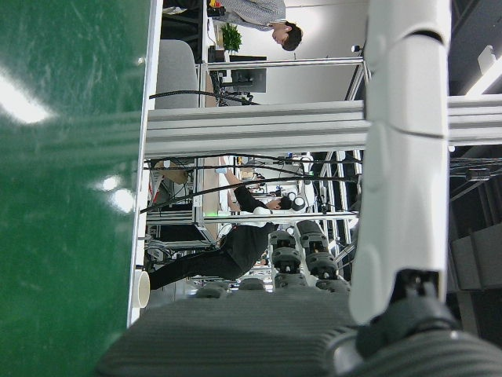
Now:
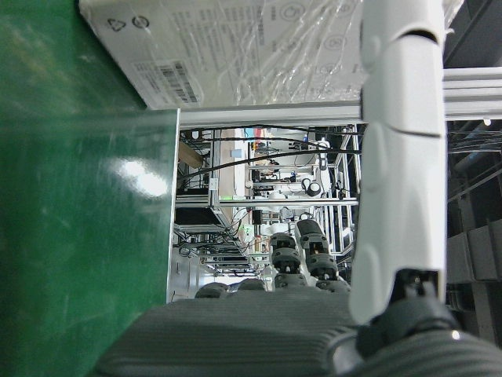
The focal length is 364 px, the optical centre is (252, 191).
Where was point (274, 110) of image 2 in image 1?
[244, 139]
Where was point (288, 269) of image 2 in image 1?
on the gripper
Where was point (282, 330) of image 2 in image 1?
on the gripper
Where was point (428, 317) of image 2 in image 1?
on the gripper
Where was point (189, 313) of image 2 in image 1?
on the gripper
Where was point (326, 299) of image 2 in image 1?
on the gripper
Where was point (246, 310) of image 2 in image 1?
on the gripper
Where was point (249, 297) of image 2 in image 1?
on the gripper
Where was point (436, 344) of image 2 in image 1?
on the gripper
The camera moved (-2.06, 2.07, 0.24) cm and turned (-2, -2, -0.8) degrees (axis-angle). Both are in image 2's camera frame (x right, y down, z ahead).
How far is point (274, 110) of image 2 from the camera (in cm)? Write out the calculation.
Same point in image 1: (244, 139)
Lens distortion: small
Without the rotation = (244, 139) rotated by (2, 2, 0.8) degrees = (258, 126)
Shift in x = 258 − 274 = -16 px
Pixels from centre = 258 − 252 = 6 px
Depth = (focal length × move right − pixels from centre × move ahead) ÷ shift = (364 × (-2.06) − 6 × 0.24) ÷ (-16) = (-749.84 − 1.44) ÷ (-16) = -751.28 ÷ (-16) = 47.0 cm
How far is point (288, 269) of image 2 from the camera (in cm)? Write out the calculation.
Same point in image 1: it moves with the camera, so can't triangulate
Depth ≈ 20.5 cm
